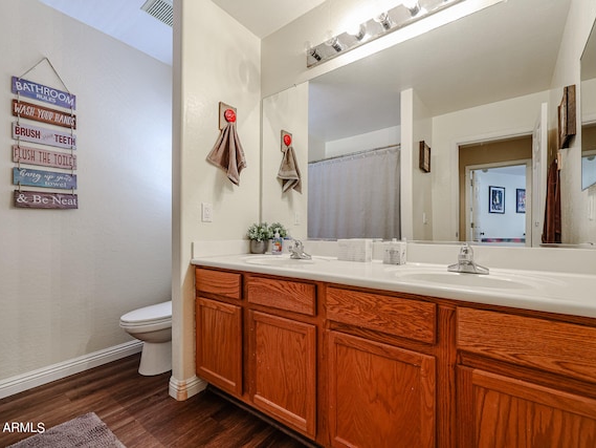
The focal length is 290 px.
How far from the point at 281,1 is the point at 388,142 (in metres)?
1.18

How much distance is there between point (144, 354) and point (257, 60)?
7.48ft

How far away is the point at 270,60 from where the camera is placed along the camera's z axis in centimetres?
215

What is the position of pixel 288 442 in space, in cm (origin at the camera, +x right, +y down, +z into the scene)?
(-4, 102, 134)

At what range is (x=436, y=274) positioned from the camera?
1180 millimetres

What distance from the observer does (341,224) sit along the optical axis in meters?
1.81

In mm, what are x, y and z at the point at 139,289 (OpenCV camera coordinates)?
(-1293, 532, 2381)

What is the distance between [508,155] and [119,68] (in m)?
2.68

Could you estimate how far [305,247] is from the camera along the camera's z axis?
75.8 inches

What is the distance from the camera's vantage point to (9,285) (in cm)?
176

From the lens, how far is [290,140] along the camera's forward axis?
2.07 metres

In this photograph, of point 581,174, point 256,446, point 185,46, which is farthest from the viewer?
point 185,46

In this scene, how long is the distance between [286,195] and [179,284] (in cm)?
92

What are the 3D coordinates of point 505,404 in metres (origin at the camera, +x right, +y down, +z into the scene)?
(0.56, 0.48, 0.75)

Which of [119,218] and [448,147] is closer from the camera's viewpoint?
[448,147]

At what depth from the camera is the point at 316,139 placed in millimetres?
1902

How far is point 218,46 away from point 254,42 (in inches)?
14.6

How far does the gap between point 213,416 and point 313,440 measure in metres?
0.64

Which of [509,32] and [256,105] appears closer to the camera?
[509,32]

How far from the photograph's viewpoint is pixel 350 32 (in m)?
1.73

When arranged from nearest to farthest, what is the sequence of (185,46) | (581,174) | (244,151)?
(581,174) → (185,46) → (244,151)

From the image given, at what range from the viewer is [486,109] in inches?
51.0
